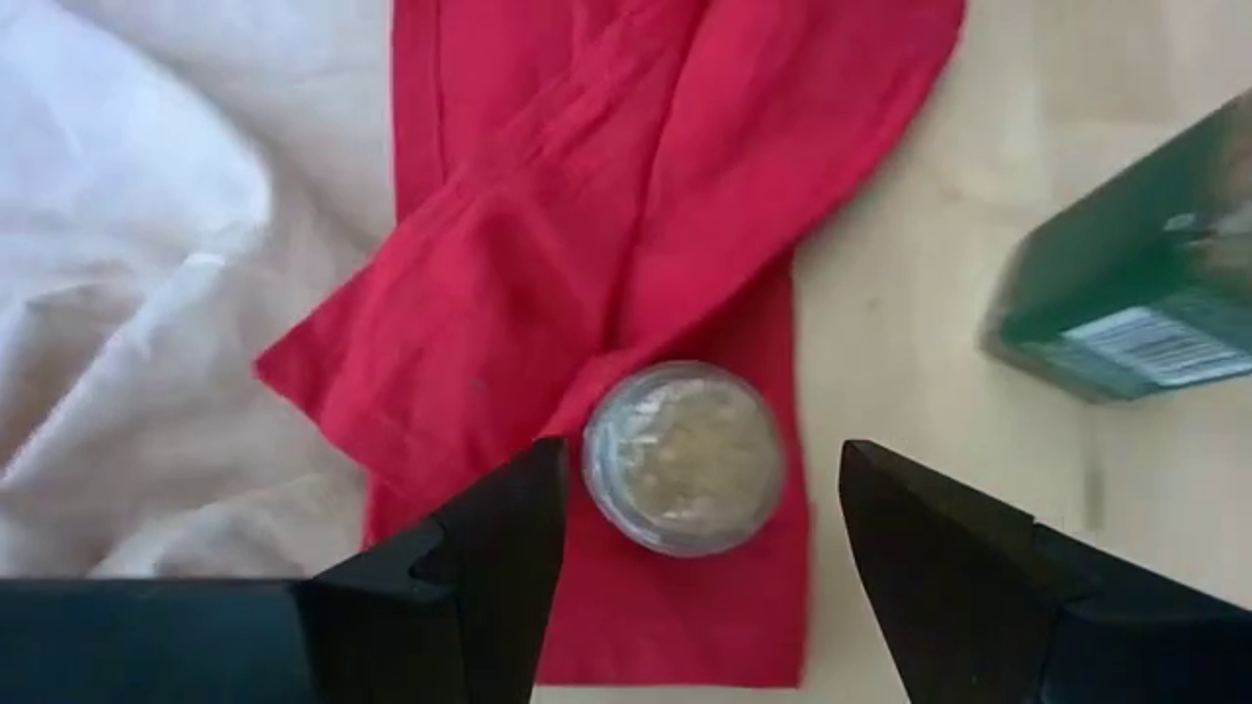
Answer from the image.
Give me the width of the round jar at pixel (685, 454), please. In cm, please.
Around 4.1 cm across.
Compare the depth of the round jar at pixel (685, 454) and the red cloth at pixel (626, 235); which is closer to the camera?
The round jar, it seems.
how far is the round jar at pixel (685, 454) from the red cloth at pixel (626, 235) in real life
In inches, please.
Estimated: 3.1 in.
